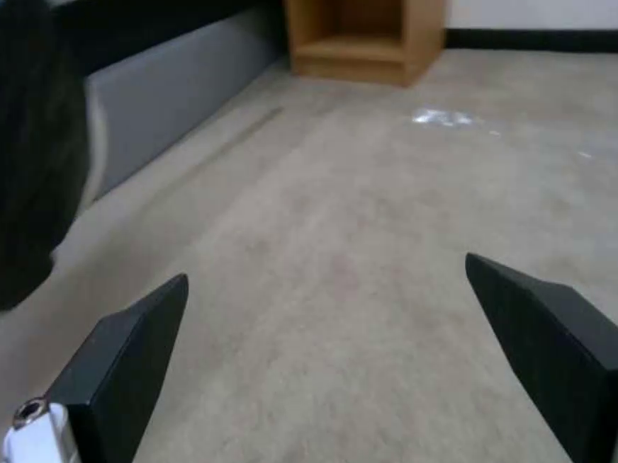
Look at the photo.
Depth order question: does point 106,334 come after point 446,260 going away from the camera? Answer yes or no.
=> No.
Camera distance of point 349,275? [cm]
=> Point 349,275 sits about 50.7 centimetres away.
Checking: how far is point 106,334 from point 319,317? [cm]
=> Around 38.3 centimetres.
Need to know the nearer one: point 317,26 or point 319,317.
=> That's point 319,317.
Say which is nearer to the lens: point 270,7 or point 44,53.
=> Point 44,53 is closest.
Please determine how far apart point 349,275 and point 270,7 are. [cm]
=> 94.9 centimetres or so.
